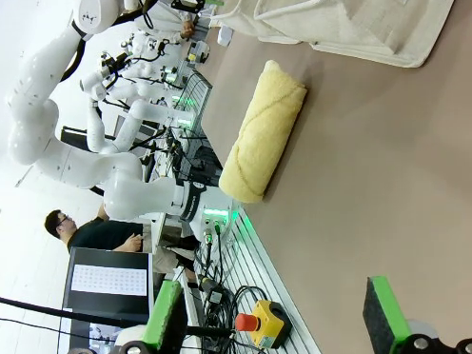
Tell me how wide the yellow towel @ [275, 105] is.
Probably around 7.6 centimeters.
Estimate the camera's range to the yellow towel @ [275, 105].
Roughly 50.3 centimeters.
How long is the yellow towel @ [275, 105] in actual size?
21.6 centimeters or so.
